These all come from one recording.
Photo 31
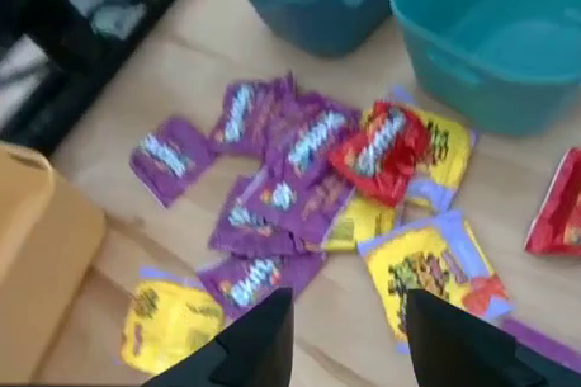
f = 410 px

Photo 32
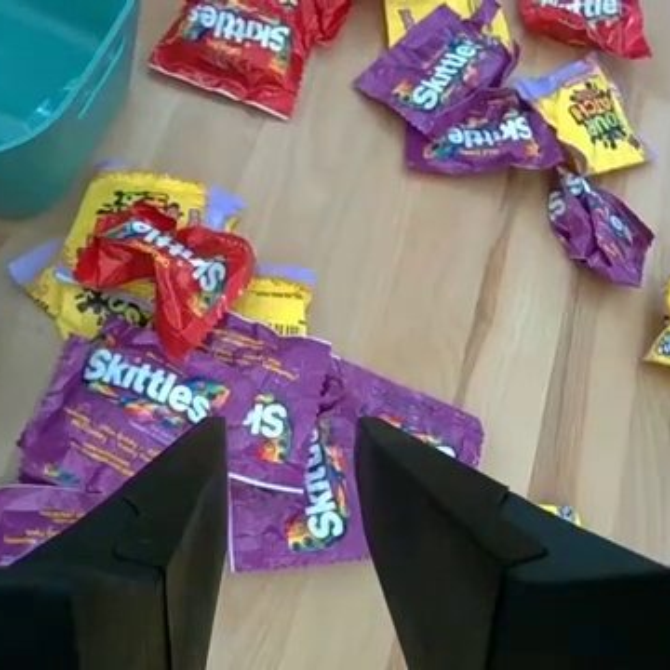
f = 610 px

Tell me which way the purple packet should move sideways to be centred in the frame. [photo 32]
left

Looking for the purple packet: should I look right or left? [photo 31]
left

